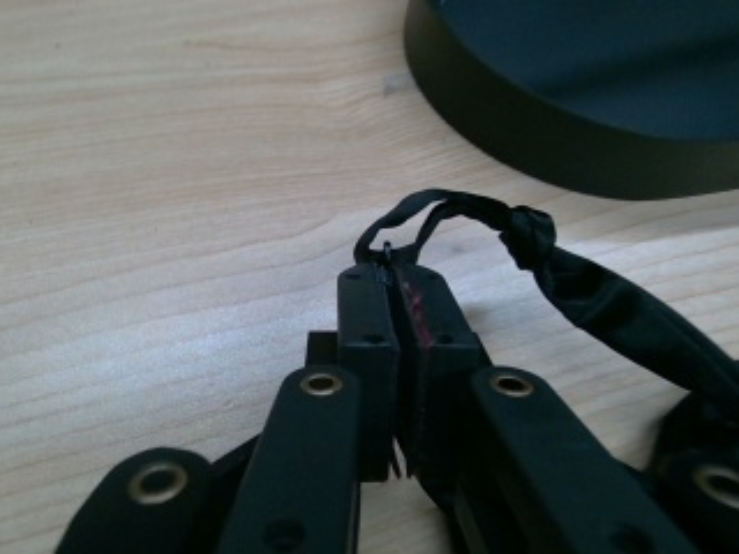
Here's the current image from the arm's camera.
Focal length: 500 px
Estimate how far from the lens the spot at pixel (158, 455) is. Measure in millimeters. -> 60
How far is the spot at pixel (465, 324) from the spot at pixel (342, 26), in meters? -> 0.167
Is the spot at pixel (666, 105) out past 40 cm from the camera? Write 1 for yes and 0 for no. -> 0
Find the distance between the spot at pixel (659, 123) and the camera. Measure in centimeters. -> 19.2
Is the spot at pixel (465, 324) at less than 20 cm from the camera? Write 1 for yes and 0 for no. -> 1
